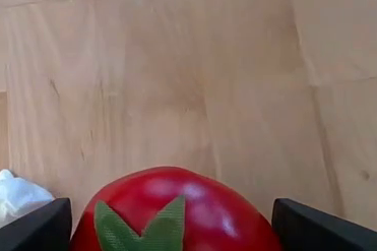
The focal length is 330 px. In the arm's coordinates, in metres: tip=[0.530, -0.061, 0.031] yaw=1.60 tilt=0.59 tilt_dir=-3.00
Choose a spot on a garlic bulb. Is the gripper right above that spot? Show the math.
Garlic bulb: pixel (1, 205)
Where the gripper would land: (174, 219)
Offset right in the image ≈ -0.061 m
Offset up in the image ≈ 0.006 m
Image right, in the arm's axes = (cos(yaw), sin(yaw)) = (cos(1.60), sin(1.60)) = (-0.029, 1.000)
Image up, in the arm's axes = (-sin(yaw), cos(yaw)) = (-1.000, -0.029)
Move = offset right × image right + offset up × image up = -0.061 × (-0.029, 1.000) + 0.006 × (-1.000, -0.029) = (-0.004, -0.061) m
Target = tip + move = (0.530, -0.061) + (-0.004, -0.061) = (0.526, -0.122) m
Distance to move = √((-0.004)² + (-0.061)²) = 0.061 m
Lined up (within 0.02 m)? 0.061 ≥ 0.02, so no
